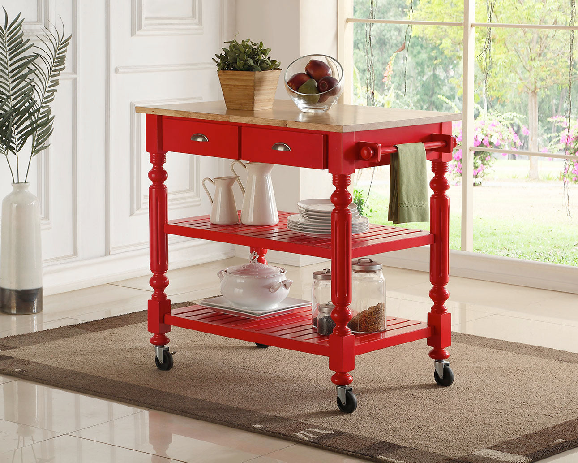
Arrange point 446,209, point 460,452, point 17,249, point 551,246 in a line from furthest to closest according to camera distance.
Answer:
1. point 551,246
2. point 17,249
3. point 446,209
4. point 460,452

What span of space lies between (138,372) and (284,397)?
0.72 meters

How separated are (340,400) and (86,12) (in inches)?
137

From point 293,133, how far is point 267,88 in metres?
0.62

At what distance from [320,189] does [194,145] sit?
3.67 m

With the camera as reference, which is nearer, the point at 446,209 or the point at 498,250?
the point at 446,209

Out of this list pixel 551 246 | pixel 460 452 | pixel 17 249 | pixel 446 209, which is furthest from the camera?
pixel 551 246

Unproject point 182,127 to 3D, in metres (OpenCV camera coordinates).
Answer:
(-0.37, -0.36, 5.76)

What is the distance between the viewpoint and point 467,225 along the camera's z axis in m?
8.72

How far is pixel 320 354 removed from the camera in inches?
210

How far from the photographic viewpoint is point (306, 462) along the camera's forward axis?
456cm

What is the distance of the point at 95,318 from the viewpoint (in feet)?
23.8

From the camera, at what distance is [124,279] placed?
28.2 feet

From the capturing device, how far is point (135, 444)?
4789 millimetres

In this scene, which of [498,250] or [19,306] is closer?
[19,306]

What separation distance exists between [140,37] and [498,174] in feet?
6.79

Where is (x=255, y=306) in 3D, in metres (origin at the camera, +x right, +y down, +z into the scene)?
(-0.12, 0.27, 5.86)

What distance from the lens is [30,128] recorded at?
7.42 meters

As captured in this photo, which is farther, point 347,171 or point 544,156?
point 544,156

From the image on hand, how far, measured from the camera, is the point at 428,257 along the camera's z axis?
8.93m

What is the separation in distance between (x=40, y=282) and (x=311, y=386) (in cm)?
215

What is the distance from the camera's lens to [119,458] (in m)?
4.60

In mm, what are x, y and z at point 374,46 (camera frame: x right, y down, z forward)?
(487, -1047, 9303)
